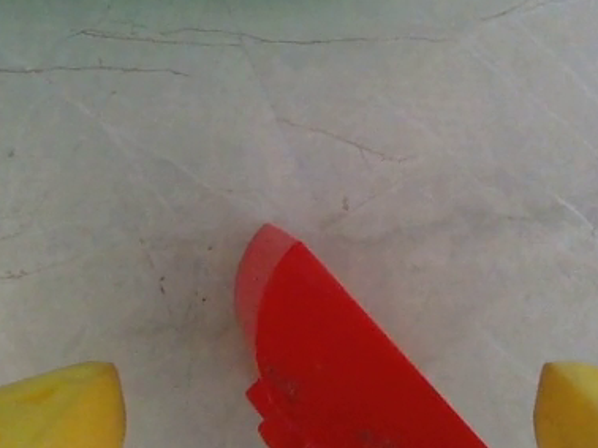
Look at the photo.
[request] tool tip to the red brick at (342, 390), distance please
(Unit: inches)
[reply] 0.1 in away.
